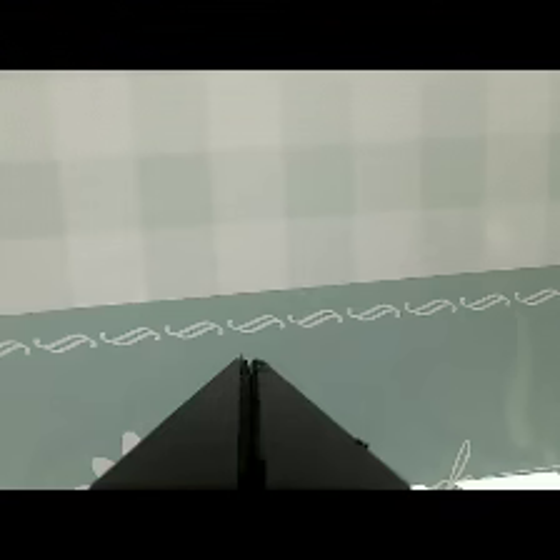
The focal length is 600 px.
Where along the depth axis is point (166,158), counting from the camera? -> About 12.5 inches.
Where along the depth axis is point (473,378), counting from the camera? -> About 14.5 inches.
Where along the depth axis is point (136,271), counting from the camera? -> About 12.8 inches.
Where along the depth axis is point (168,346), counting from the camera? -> About 13.2 inches.
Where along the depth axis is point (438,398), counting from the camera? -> About 14.5 inches.
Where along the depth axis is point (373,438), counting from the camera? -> About 14.4 inches.
